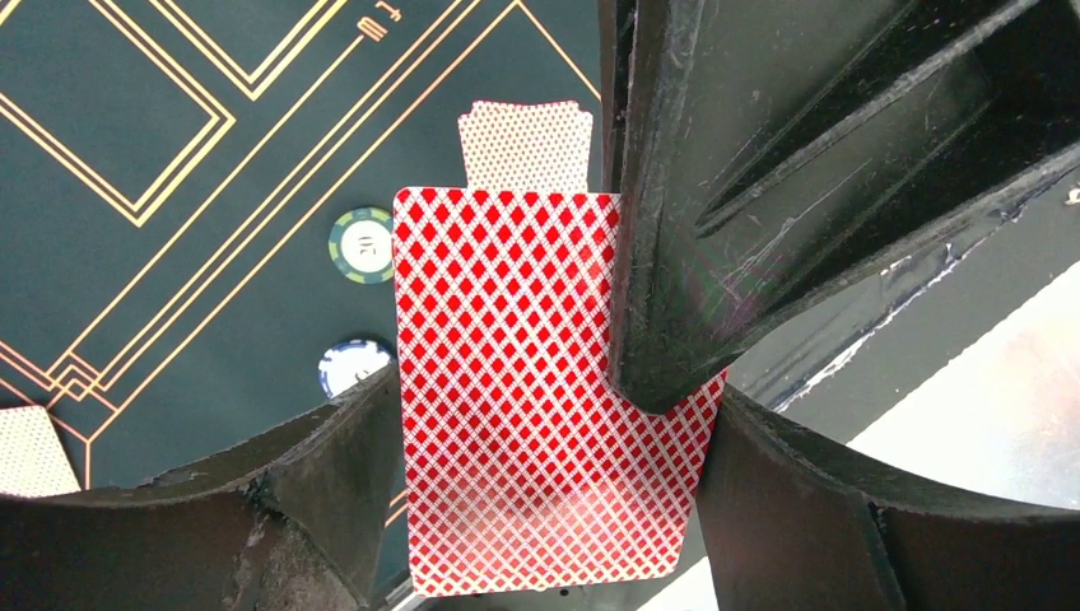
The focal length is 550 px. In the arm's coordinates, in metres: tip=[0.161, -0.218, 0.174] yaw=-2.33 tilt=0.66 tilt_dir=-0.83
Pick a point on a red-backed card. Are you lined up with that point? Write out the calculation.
Red-backed card: pixel (553, 476)
Going straight down, the gripper lands at: (544, 375)
Error right in the image ≈ 0.000 m
Error up in the image ≈ -0.011 m
Image right, in the arm's axes = (cos(yaw), sin(yaw)) = (cos(-2.33), sin(-2.33)) = (-0.688, -0.725)
Image up, in the arm's axes = (-sin(yaw), cos(yaw)) = (0.725, -0.688)
Move = error right · image right + error up · image up = 0.000 · (-0.688, -0.725) + (-0.011) · (0.725, -0.688) = (-0.008, 0.008) m
New position = tip + move = (0.161, -0.218) + (-0.008, 0.008) = (0.153, -0.210) m
Distance to move = √((-0.008)² + 0.008²) = 0.011 m
Lined up (within 0.02 m)? 0.011 < 0.02, so yes
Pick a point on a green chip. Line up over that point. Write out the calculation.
Green chip: pixel (362, 232)
Going straight down, the gripper lands at: (544, 375)
Error right in the image ≈ -0.089 m
Error up in the image ≈ 0.024 m
Image right, in the arm's axes = (cos(yaw), sin(yaw)) = (cos(-2.33), sin(-2.33)) = (-0.688, -0.725)
Image up, in the arm's axes = (-sin(yaw), cos(yaw)) = (0.725, -0.688)
Move = error right · image right + error up · image up = -0.089 · (-0.688, -0.725) + 0.024 · (0.725, -0.688) = (0.079, 0.048) m
New position = tip + move = (0.161, -0.218) + (0.079, 0.048) = (0.240, -0.170) m
Distance to move = √(0.079² + 0.048²) = 0.092 m
Lined up already (within 0.02 m)? 0.092 ≥ 0.02, so no
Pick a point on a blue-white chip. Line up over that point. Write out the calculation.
Blue-white chip: pixel (358, 357)
Going straight down, the gripper lands at: (544, 375)
Error right in the image ≈ -0.095 m
Error up in the image ≈ -0.044 m (measured in the arm's xy plane; from this camera angle, the point appears above the landing spot)
Image right, in the arm's axes = (cos(yaw), sin(yaw)) = (cos(-2.33), sin(-2.33)) = (-0.688, -0.725)
Image up, in the arm's axes = (-sin(yaw), cos(yaw)) = (0.725, -0.688)
Move = error right · image right + error up · image up = -0.095 · (-0.688, -0.725) + (-0.044) · (0.725, -0.688) = (0.033, 0.099) m
New position = tip + move = (0.161, -0.218) + (0.033, 0.099) = (0.194, -0.119) m
Distance to move = √(0.033² + 0.099²) = 0.104 m
Lined up already (within 0.02 m)? 0.104 ≥ 0.02, so no
